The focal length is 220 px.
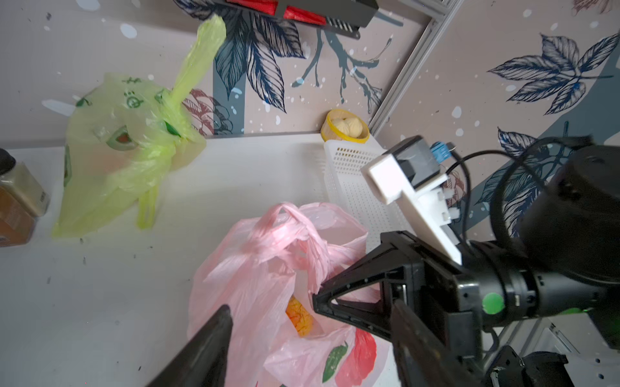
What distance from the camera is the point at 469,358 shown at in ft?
0.433

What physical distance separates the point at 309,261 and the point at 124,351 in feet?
1.030

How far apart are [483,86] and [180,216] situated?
2.824 ft

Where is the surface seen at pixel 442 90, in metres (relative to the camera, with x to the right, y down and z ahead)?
(0.449, -0.309, 0.730)

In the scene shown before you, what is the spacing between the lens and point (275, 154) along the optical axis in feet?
2.089

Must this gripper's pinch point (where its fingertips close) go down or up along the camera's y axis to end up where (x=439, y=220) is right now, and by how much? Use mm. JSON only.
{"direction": "up", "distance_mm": 28}

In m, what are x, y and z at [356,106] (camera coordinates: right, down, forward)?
(0.189, -0.307, 0.867)

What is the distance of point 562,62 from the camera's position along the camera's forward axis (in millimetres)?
510

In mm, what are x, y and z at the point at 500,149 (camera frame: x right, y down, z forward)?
(554, -107, 630)

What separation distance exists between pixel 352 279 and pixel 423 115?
0.799 metres

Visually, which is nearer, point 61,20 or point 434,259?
point 434,259

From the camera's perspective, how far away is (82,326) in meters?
0.295

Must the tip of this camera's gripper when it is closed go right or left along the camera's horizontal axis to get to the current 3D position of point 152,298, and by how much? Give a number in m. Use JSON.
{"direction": "left", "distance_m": 0.244}

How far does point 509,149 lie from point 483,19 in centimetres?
35.1

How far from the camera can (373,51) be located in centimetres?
72.3

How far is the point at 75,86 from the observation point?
1.391ft

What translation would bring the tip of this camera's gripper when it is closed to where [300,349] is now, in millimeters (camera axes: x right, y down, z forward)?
(-7, 78, 91)

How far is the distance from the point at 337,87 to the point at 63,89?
2.240 feet

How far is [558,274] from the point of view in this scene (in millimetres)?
148

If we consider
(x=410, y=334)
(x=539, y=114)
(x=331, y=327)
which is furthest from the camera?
(x=539, y=114)

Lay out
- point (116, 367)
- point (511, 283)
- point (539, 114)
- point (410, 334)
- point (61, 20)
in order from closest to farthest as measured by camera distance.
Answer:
point (410, 334) → point (511, 283) → point (116, 367) → point (61, 20) → point (539, 114)

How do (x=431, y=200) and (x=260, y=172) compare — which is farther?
(x=260, y=172)

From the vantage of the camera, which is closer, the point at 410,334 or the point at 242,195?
the point at 410,334

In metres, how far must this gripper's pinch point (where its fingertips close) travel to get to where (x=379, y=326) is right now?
0.100

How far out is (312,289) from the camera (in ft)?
0.587

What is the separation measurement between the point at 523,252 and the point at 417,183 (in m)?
0.093

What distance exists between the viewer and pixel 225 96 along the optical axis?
58.5cm
